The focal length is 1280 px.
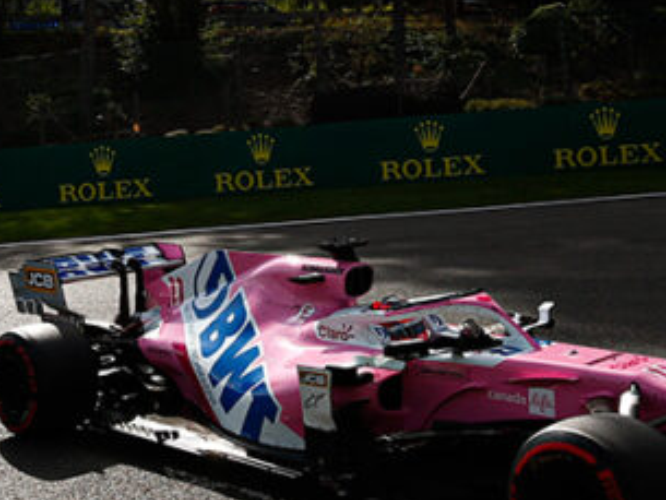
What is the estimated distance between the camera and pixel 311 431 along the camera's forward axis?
5.81 meters

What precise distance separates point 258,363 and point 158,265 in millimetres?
1656

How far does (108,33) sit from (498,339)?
1585 inches

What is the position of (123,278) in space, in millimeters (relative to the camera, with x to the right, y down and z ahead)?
(-1348, 182, 8114)

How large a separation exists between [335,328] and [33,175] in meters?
18.9

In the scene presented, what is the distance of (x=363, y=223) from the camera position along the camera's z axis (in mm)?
19113

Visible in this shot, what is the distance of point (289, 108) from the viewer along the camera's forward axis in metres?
33.5

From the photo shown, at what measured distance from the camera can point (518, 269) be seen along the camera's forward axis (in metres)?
13.2

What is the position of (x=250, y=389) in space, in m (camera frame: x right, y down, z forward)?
(-0.43, 0.71, 6.43)

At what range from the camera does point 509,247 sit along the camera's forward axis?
1502cm

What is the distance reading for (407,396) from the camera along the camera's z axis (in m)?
5.75

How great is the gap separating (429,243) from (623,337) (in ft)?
22.4

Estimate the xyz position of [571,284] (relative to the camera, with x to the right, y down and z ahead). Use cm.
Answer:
(211, 33, 1198)

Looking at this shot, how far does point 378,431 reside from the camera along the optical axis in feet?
19.2

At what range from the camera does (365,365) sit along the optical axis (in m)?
5.81

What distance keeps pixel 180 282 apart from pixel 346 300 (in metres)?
1.24

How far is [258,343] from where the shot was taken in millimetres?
6683

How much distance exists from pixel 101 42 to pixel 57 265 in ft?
124
